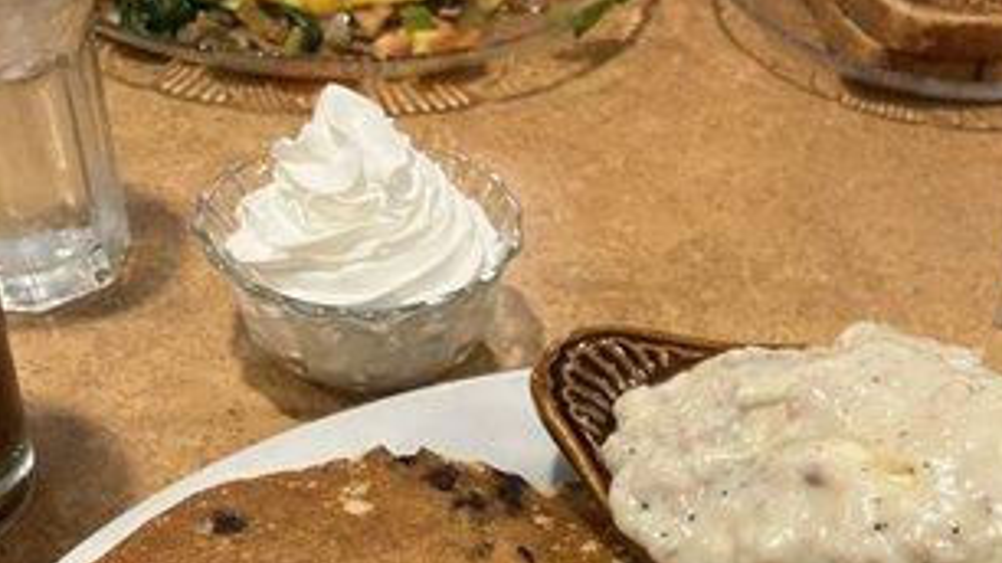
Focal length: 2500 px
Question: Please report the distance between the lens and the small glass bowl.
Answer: Roughly 64.0 cm.

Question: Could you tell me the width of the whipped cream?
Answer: Just about 6.5 cm.

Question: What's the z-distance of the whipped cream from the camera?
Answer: Close to 63.5 cm.

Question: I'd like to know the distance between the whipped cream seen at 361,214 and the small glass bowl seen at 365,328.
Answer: Roughly 2.9 cm in a straight line.

